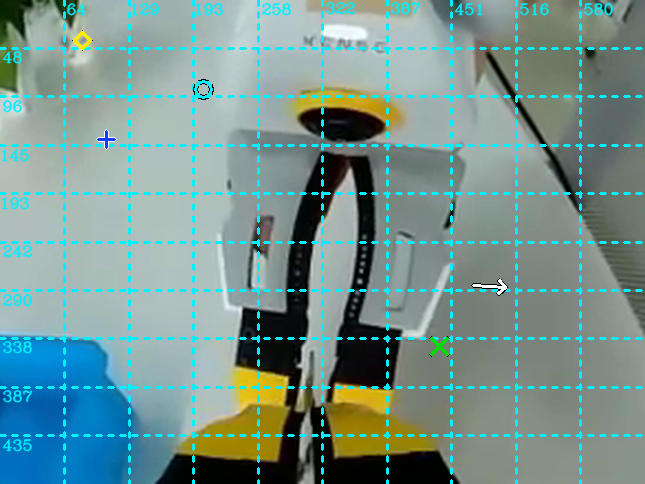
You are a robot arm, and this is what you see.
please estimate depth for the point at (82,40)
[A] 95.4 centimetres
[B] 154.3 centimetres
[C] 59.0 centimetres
[C]

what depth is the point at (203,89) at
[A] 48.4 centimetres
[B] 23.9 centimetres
[A]

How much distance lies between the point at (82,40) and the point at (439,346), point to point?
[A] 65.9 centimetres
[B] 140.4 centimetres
[A]

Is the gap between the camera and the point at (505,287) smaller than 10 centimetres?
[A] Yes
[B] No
[B]

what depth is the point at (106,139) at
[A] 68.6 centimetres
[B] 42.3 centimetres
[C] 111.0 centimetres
[B]

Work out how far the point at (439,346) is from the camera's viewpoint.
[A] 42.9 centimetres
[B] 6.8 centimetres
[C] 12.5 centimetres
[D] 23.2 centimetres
[D]

